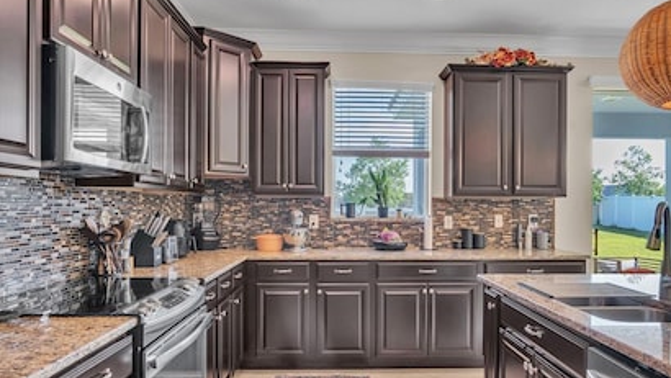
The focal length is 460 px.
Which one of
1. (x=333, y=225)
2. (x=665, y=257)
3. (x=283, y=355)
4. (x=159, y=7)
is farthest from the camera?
(x=333, y=225)

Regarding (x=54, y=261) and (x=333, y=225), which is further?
(x=333, y=225)

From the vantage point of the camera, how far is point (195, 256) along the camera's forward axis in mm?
3545

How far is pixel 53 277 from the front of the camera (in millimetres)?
2274

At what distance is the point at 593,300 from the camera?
1900 millimetres

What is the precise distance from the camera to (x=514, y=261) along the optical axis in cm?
356

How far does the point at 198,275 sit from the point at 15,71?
54.3 inches

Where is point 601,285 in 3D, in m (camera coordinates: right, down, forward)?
(1.28, 0.47, 2.15)

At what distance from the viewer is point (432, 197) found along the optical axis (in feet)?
14.0

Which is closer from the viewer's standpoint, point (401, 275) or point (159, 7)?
point (159, 7)

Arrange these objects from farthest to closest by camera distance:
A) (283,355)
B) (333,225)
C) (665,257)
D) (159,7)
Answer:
(333,225)
(283,355)
(159,7)
(665,257)

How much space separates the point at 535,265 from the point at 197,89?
2.91 m

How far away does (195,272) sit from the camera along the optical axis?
2663 millimetres

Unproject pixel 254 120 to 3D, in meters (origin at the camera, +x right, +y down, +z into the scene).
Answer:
(-0.67, -0.56, 3.95)

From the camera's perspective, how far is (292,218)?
4244mm

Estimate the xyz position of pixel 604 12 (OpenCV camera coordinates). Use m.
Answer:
(2.19, -1.42, 3.76)

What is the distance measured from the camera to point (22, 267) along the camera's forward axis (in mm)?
2053

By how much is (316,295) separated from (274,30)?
7.78 feet

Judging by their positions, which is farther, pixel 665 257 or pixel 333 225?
pixel 333 225

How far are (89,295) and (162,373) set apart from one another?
0.51m

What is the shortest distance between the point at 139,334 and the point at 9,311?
479 millimetres

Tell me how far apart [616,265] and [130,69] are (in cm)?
442

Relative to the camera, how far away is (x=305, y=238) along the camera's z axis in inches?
162
